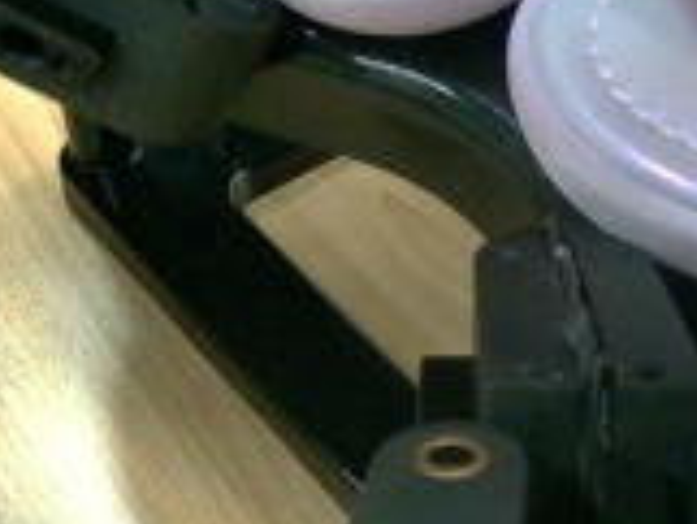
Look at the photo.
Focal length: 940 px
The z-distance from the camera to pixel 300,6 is 12.7 cm.
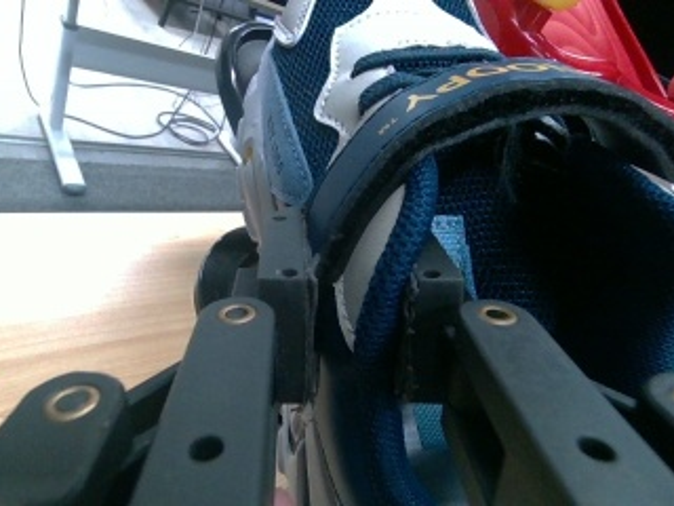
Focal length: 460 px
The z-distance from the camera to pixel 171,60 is 166.7 cm.
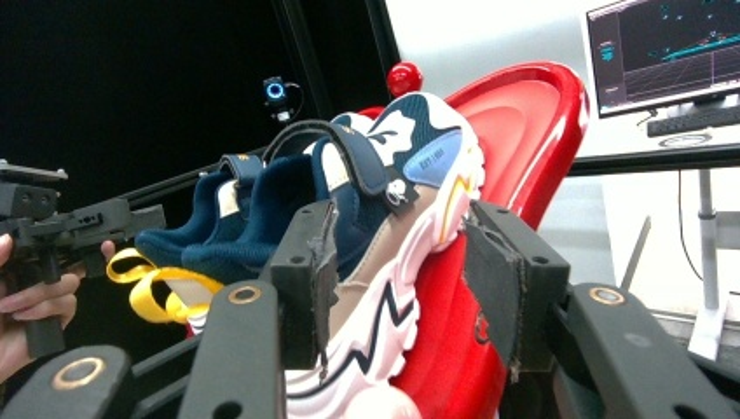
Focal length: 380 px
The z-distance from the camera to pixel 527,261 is 7.2 cm.
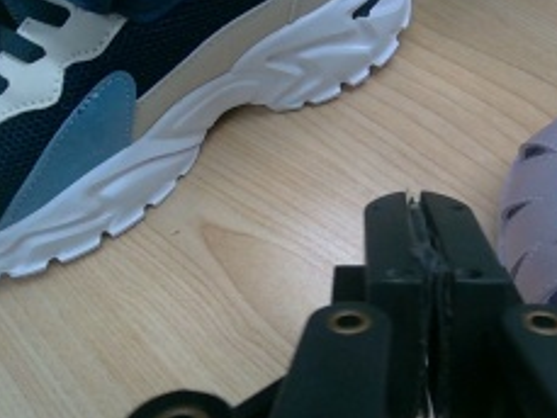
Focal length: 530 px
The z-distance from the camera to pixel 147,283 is 19.4 cm.
